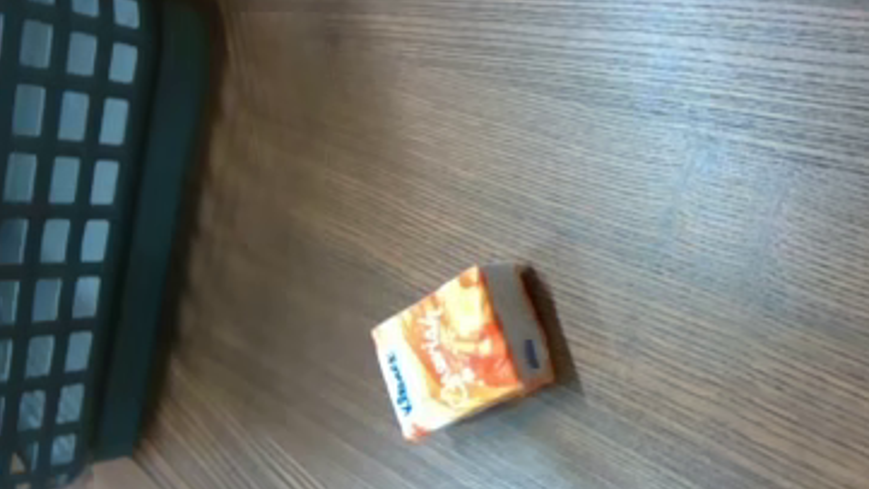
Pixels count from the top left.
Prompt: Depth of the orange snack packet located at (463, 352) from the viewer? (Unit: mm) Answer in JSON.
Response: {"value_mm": 304}

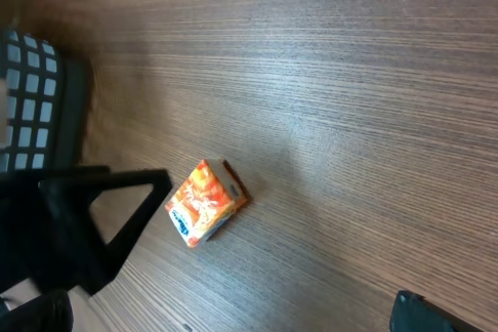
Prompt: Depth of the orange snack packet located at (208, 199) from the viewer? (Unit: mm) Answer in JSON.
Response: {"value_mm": 294}

